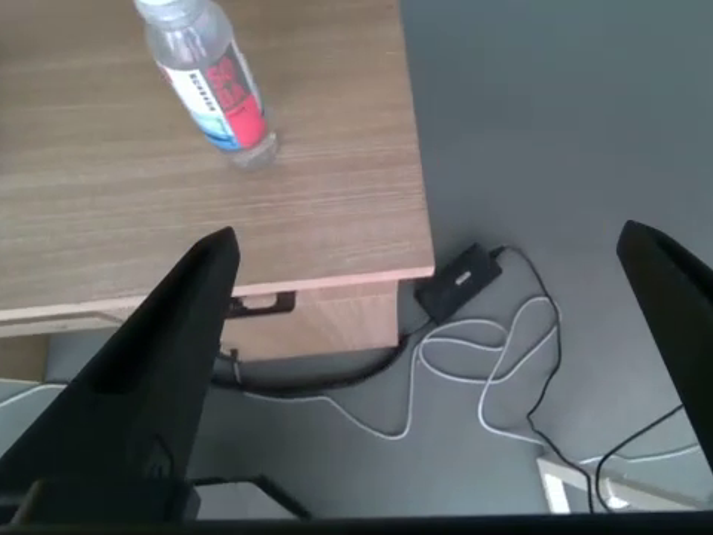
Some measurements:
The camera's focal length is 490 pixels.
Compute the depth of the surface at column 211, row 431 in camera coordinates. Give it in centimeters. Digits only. 111.9
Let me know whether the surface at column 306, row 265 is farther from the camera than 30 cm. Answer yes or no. Yes
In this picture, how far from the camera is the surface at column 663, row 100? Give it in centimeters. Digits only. 132.5
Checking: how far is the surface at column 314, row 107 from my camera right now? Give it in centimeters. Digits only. 49.1
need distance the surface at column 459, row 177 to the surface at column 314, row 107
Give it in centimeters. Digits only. 85.6
